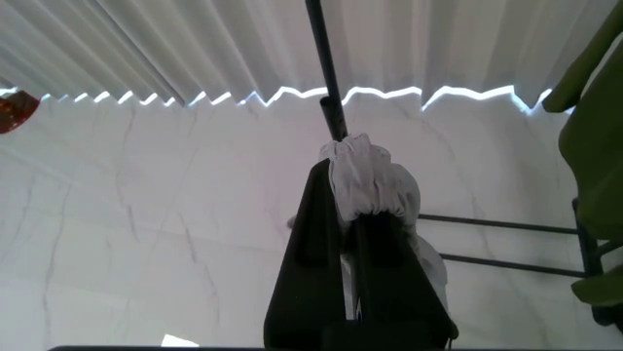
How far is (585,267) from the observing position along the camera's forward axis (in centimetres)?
100.8

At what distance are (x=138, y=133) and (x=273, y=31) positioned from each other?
1.039 m

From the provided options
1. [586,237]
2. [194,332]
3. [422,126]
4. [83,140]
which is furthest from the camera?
[83,140]

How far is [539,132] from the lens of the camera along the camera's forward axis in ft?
4.135

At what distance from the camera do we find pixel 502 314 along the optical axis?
3.316ft

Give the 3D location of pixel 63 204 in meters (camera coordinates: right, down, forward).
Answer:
(-1.338, 0.146, 1.698)

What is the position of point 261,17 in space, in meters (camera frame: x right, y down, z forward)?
(-0.197, -0.652, 1.280)

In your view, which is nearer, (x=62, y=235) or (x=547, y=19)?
(x=547, y=19)

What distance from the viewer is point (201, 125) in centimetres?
174.0

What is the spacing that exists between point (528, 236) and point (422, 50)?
0.792 metres

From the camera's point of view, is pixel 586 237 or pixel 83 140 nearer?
pixel 586 237

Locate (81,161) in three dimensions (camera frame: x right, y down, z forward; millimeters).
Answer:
(-1343, -94, 1838)

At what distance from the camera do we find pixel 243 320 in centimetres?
118.3

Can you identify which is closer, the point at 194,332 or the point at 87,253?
the point at 194,332

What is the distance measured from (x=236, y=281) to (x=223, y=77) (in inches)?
39.13

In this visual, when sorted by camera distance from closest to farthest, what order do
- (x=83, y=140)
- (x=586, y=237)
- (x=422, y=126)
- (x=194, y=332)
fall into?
(x=586, y=237) → (x=194, y=332) → (x=422, y=126) → (x=83, y=140)

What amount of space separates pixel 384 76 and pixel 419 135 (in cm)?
31.5

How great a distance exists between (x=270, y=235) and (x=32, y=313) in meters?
1.135

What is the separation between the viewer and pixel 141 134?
5.974 feet

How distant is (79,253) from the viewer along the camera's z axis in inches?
59.38

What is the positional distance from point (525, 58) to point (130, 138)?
1979 mm

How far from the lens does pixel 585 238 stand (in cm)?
103.6

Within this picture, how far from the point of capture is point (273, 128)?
1.612 meters
